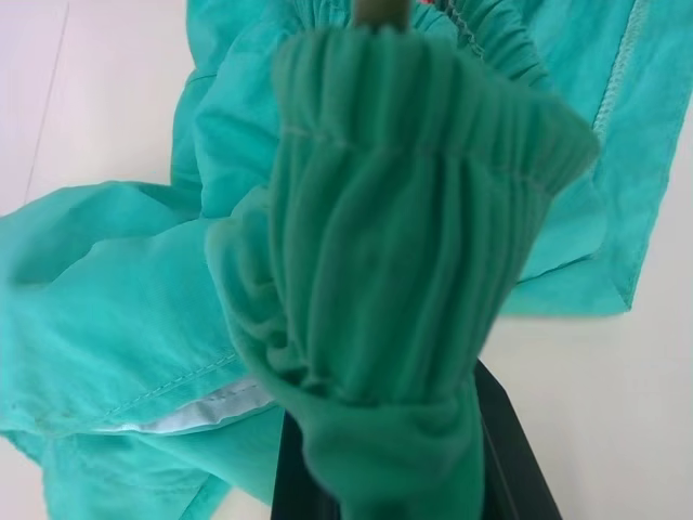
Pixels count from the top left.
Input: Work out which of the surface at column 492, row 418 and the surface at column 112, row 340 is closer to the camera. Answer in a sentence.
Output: Of the surface at column 492, row 418 and the surface at column 112, row 340, the camera is closer to the surface at column 492, row 418.
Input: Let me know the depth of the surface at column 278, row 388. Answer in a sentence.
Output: The surface at column 278, row 388 has a depth from the camera of 0.061 metres.
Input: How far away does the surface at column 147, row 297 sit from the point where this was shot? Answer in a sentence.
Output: The picture puts the surface at column 147, row 297 at a depth of 0.117 metres.
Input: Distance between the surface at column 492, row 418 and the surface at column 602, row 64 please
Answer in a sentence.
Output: The distance from the surface at column 492, row 418 to the surface at column 602, row 64 is 0.125 metres.
